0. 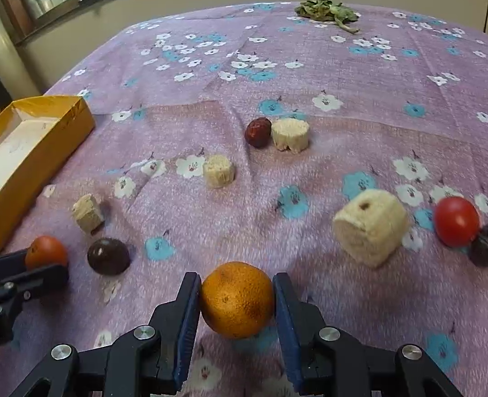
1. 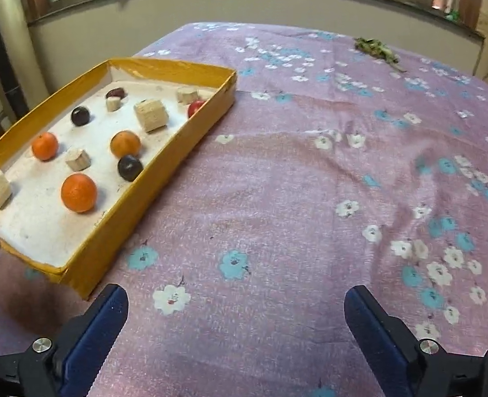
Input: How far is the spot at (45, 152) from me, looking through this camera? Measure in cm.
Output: The distance between the lens and the spot at (45, 152) is 25.5 cm.
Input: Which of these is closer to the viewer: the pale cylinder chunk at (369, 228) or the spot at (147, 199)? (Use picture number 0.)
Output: Looking at the pale cylinder chunk at (369, 228) and the spot at (147, 199), the camera sits closer to the pale cylinder chunk at (369, 228).
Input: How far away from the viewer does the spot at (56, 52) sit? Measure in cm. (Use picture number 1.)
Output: The photo places the spot at (56, 52) at a depth of 138.6 cm.
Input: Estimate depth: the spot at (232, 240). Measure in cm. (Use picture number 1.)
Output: The depth of the spot at (232, 240) is 20.8 cm.
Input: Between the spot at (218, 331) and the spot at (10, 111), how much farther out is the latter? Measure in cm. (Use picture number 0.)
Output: Along the optical axis, the spot at (10, 111) is offset behind the spot at (218, 331) by 21.7 cm.
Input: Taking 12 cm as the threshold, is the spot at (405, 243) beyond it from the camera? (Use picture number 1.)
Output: Yes.
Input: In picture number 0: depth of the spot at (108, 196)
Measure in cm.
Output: The distance from the camera to the spot at (108, 196) comes out to 19.4 cm.
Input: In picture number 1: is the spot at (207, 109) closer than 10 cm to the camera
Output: No.
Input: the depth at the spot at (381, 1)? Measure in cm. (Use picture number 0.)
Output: The scene depth at the spot at (381, 1) is 82.1 cm.
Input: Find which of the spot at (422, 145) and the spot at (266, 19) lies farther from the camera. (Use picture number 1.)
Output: Between the spot at (422, 145) and the spot at (266, 19), the more distant from the lens is the spot at (266, 19).
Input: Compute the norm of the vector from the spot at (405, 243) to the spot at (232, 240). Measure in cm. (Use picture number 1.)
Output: The distance of the spot at (405, 243) from the spot at (232, 240) is about 14.2 cm.
